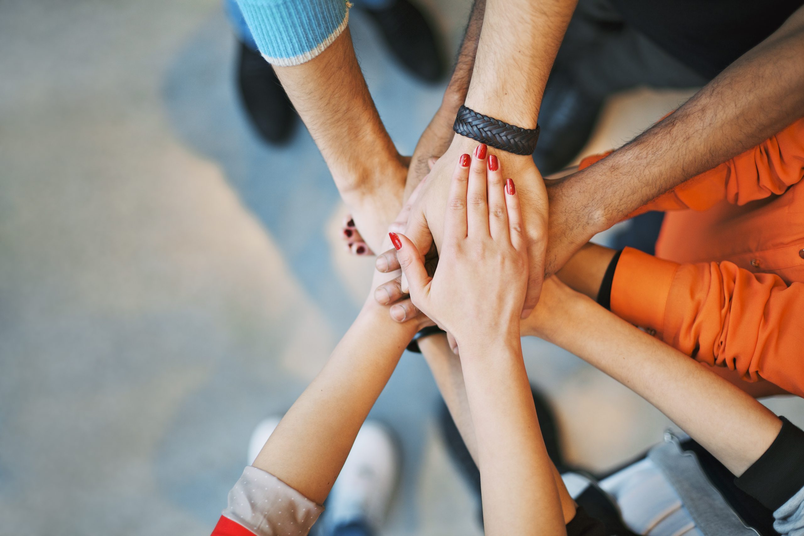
[request] what is distance of the white sneaker at <261, 436> to the camera
A) 0.50 m
B) 0.76 m
[reply] B
[request] How far does the camera sit from the spot at pixel <335, 138>?
A) 0.59 m
B) 0.31 m
C) 0.16 m
D) 1.15 m
[reply] A
[request] Ranking the dark sneaker at <563, 123> and the black braided leather bracelet at <495, 132> by distance from the camera, which comes out farther?
A) the black braided leather bracelet
B) the dark sneaker
[reply] B
[request] whats closer to the camera the spot at pixel <524, 167> or the spot at pixel <45, 242>
A) the spot at pixel <524, 167>
B) the spot at pixel <45, 242>
[reply] A
[request] Estimate depth: the spot at pixel <577, 34>.
A) 0.40 m
B) 0.28 m
C) 0.82 m
D) 0.57 m
[reply] C
[request] Could you tell me how far apart the black braided leather bracelet at <495, 132> and the dark sneaker at <563, 123> really are?
A) 0.82 m
B) 0.19 m
C) 0.39 m
D) 0.09 m
[reply] C
